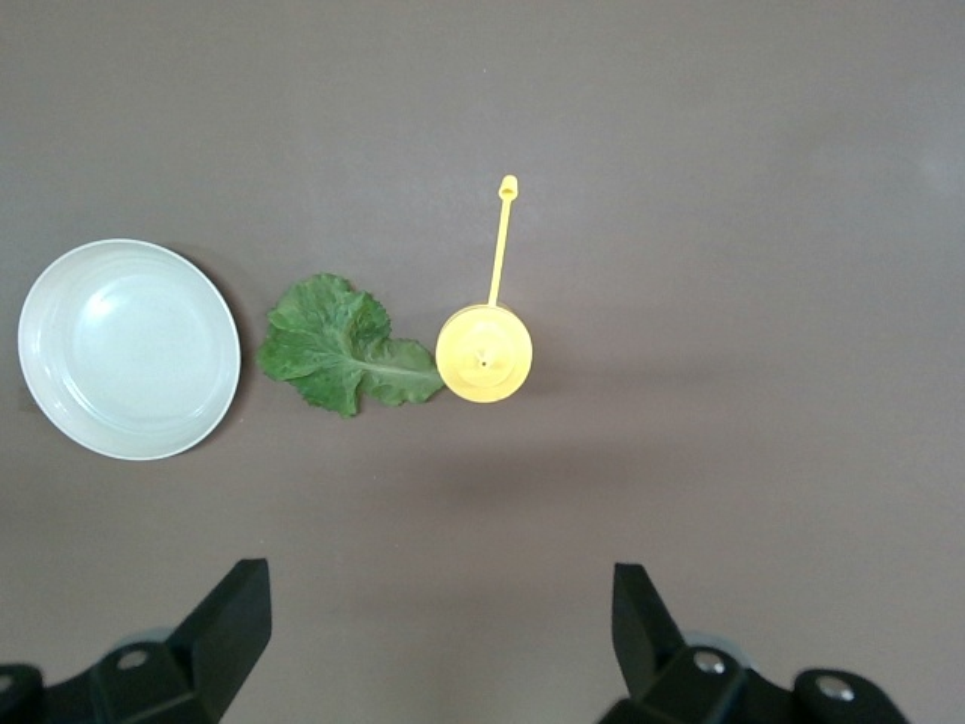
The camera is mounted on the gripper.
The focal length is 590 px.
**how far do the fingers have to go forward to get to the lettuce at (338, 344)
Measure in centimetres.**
Approximately 36.5 centimetres.

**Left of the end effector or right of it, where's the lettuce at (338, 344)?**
Confirmed: left.

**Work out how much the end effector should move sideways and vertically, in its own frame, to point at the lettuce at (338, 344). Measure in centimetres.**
Shift 11.7 centimetres left and 3.6 centimetres up.

